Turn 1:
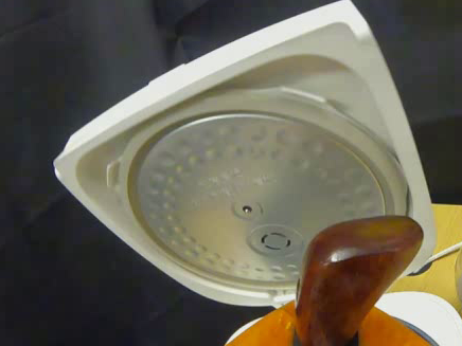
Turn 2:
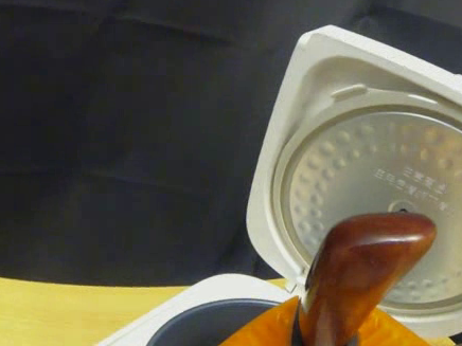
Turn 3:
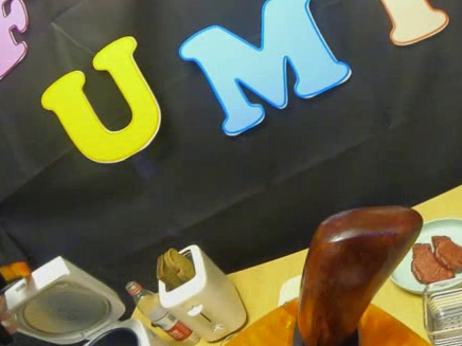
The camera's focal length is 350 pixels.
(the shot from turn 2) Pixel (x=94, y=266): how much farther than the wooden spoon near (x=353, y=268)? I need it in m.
0.994 m.
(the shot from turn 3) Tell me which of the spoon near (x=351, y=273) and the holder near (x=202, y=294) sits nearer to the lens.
The spoon is closer.
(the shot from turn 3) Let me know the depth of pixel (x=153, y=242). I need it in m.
Close to 0.968 m.
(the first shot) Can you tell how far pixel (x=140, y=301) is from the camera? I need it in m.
0.895 m.
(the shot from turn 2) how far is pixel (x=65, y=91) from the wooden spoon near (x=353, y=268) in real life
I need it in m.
Estimated: 0.920 m.
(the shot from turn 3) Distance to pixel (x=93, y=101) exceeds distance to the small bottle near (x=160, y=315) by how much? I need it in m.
0.190 m behind.
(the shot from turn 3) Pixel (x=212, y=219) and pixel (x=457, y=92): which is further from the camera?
It's pixel (x=212, y=219).
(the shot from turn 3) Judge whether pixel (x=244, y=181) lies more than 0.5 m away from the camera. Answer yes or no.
yes
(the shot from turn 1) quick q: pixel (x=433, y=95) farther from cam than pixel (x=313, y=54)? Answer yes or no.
yes
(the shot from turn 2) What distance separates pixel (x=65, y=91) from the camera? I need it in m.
0.813 m.
